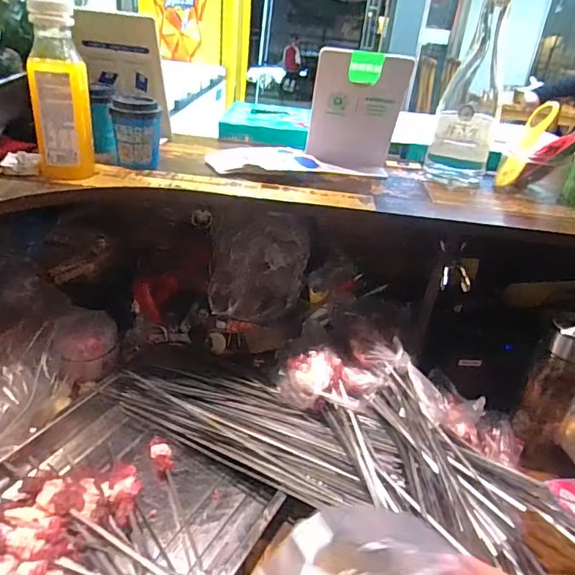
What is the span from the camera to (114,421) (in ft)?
2.086

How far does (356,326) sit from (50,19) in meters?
0.495

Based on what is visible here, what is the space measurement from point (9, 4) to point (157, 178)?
24.7 cm

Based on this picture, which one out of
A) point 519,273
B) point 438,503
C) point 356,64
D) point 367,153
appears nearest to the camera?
point 438,503

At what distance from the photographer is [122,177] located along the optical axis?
56.6 cm

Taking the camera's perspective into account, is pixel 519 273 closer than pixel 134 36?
No

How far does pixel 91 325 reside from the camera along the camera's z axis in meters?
0.658

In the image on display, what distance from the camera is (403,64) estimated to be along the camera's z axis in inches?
23.47

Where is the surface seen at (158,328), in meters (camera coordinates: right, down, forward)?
(-0.198, 0.063, 0.754)

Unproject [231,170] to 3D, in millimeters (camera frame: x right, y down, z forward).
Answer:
(-69, -143, 604)

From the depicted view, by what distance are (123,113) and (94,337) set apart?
0.289 m

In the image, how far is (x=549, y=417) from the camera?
0.608m

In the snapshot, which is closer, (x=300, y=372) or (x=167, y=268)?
(x=300, y=372)

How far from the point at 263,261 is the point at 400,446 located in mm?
323

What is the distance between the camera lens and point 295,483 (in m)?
0.528

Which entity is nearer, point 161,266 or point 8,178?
point 8,178

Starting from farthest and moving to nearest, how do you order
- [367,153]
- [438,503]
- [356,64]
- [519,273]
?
1. [519,273]
2. [367,153]
3. [356,64]
4. [438,503]

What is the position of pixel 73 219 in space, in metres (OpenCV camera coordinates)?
(-0.317, -0.100, 0.728)

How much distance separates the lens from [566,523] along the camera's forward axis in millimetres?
471

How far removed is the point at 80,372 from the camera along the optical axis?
2.144 ft

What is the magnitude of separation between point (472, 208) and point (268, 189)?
254 mm

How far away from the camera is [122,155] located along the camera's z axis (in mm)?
589

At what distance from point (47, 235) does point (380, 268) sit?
49.7 cm
